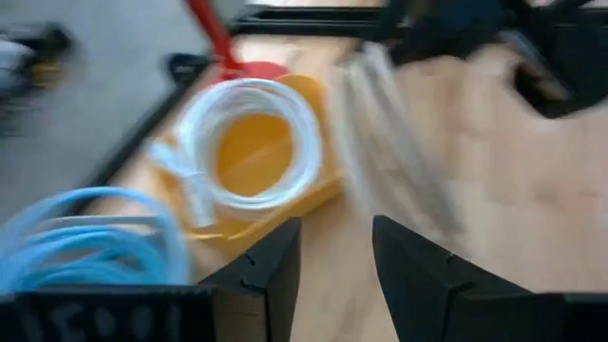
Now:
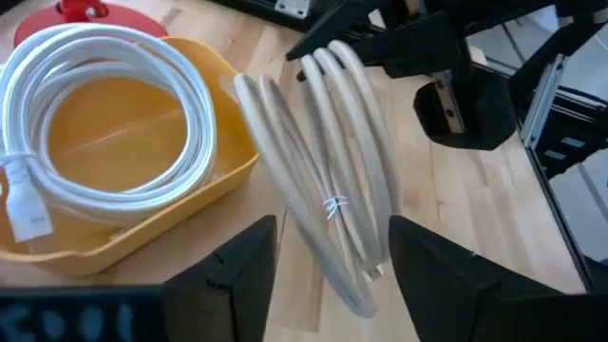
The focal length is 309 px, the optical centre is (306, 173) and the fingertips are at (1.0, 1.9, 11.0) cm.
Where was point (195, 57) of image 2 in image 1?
[304, 88]
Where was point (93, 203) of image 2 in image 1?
[236, 205]
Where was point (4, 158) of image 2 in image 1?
[189, 176]
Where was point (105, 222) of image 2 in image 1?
[243, 217]
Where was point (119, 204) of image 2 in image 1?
[251, 205]
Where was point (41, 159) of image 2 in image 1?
[211, 176]
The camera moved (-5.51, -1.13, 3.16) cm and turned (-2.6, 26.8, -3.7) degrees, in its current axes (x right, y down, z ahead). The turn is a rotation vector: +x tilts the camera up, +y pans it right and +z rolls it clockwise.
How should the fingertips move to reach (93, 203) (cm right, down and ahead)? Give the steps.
Match in image 1: (236, 205)
Lens distortion: small
With the camera's turn undone = (236, 205) rotated by (2.6, -26.8, 3.7) degrees = (49, 186)
Disparity in x = 49 − 93 = -44 px
Pixels from centre = 49 − 306 = -257 px
Depth = (focal length × move right − pixels from centre × move ahead) / disparity = (309 × (-5.51) − (-257) × 3.16) / (-44) = (-1702.59 − (-812.12)) / (-44) = -890.47 / (-44) = 20.2 cm
Right of the camera ≈ -14.1 cm
Down from the camera ≈ 2.0 cm
From the fingertips = (right, down, depth) − fingertips = (-14.1, 2.0, 20.2) − (1.0, 1.9, 11.0) = (-15.1, 0.1, 9.2) cm
Is that point where the fingertips would close? no
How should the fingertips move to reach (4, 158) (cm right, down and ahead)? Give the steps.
Match in image 1: (189, 176)
Lens distortion: small, but the point shifts too little to triangulate reliably
Estimated depth ≈ 18.6 cm
Right of the camera ≈ -18.5 cm
Down from the camera ≈ -0.9 cm
From the fingertips = (right, down, depth) − fingertips = (-18.5, -0.9, 18.6) − (1.0, 1.9, 11.0) = (-19.5, -2.8, 7.6) cm
Is that point where the fingertips would close? no
